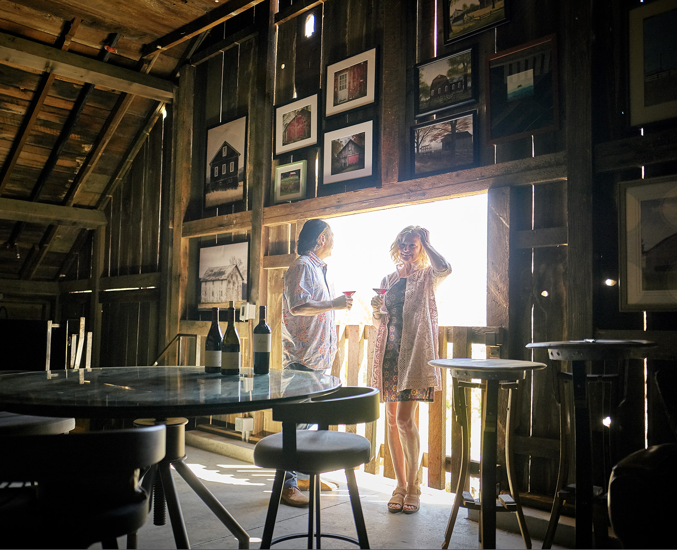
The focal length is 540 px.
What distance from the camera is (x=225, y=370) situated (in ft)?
8.14

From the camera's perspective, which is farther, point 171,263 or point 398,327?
point 171,263

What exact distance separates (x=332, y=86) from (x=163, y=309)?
10.4 feet

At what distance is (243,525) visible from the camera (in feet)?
9.75

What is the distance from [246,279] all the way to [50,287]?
476 cm

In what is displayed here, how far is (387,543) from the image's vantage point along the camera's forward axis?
2.74m

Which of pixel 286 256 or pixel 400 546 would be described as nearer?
pixel 400 546

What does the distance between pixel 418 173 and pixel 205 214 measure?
285 cm

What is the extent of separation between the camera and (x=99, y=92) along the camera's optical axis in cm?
612

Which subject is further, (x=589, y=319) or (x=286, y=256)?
(x=286, y=256)

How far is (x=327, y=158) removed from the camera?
14.6ft

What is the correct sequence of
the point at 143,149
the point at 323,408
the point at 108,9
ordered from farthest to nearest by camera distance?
the point at 143,149, the point at 108,9, the point at 323,408

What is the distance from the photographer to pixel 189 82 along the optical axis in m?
6.08

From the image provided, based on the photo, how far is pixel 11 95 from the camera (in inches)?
225

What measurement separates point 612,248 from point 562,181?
0.49 metres

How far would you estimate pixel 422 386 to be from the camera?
3211 millimetres

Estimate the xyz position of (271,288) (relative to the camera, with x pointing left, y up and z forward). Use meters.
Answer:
(0.62, -0.12, 4.93)

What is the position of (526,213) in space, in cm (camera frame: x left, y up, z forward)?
(-115, 38, 328)

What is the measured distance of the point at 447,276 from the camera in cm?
329

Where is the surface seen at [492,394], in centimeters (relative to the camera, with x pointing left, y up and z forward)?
(-69, -54, 240)

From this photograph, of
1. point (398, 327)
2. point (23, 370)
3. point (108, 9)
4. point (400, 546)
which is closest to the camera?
point (400, 546)

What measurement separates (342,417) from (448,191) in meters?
2.09

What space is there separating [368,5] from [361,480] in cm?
371
